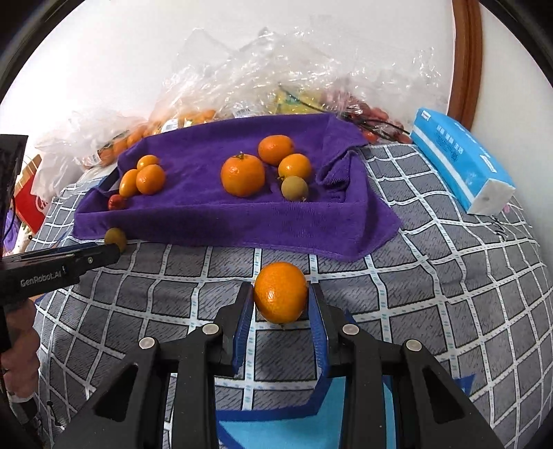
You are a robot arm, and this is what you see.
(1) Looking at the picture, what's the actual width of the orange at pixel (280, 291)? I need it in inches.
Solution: Somewhere near 1 in.
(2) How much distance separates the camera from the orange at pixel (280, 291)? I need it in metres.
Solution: That's 0.11 m.
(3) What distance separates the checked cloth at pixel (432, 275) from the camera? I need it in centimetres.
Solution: Roughly 12 cm from the viewpoint.
